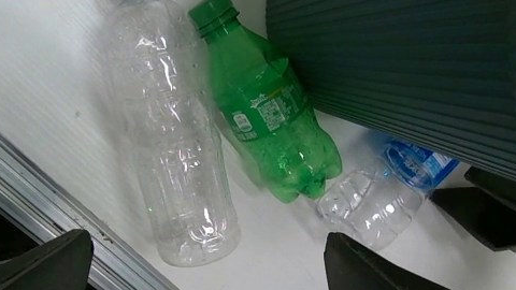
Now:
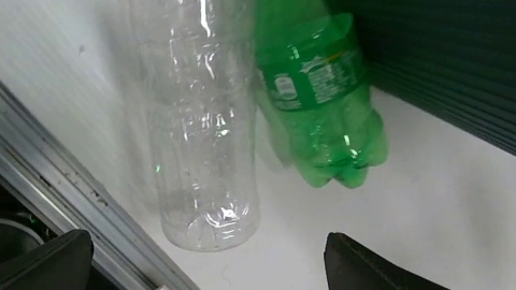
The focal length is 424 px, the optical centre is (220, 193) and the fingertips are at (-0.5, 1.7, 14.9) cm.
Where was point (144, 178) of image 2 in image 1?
[139, 213]
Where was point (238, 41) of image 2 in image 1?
[195, 91]
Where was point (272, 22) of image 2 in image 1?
[224, 73]
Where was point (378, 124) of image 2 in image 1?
[328, 142]
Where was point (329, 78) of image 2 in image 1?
[275, 110]
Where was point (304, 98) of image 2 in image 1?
[258, 128]
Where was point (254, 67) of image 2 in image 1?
[214, 109]
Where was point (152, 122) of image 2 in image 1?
[138, 163]
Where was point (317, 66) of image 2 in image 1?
[263, 101]
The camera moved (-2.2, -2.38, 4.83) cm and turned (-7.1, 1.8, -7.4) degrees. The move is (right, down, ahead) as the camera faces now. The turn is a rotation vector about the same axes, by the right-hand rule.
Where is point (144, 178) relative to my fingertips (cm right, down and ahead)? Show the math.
Match in image 1: (139, 213)
Lens distortion: small
With the camera's turn undone = (139, 213) rotated by (7.1, -1.8, 7.4) degrees = (126, 149)
Shift in y = 149 − 178 = -29 px
Pixels from centre = 149 − 193 = -44 px
Depth = (focal length × move down − pixels from centre × move ahead) / shift = (424 × (-2.38) − (-44) × 4.83) / (-29) = (-1009.12 − (-212.52)) / (-29) = -796.6 / (-29) = 27.5 cm
Right of the camera = (x − centre x) × depth / focal length = (144 − 220) × 27.5 / 424 = -4.9 cm
Down from the camera = (y − centre y) × depth / focal length = (178 − 193) × 27.5 / 424 = -1.0 cm
Offset = (right, down, depth) − fingertips = (-4.9, -1.0, 27.5) − (-0.5, 1.7, 14.9) = (-4.4, -2.7, 12.6) cm
Between the fingers? no
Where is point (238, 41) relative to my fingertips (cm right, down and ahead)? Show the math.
Match in image 1: (195, 91)
Lens distortion: small
With the camera's turn undone = (195, 91) rotated by (7.1, -1.8, 7.4) degrees = (198, 30)
Shift in x = 198 − 238 = -40 px
Pixels from centre = 198 − 220 = -22 px
Depth = (focal length × move right − pixels from centre × move ahead) / shift = (424 × (-2.2) − (-22) × 4.83) / (-40) = (-932.8 − (-106.26)) / (-40) = -826.54 / (-40) = 20.7 cm
Right of the camera = (x − centre x) × depth / focal length = (238 − 220) × 20.7 / 424 = 0.9 cm
Down from the camera = (y − centre y) × depth / focal length = (41 − 193) × 20.7 / 424 = -7.4 cm
Offset = (right, down, depth) − fingertips = (0.9, -7.4, 20.7) − (-0.5, 1.7, 14.9) = (1.4, -9.1, 5.8) cm
Between the fingers? no
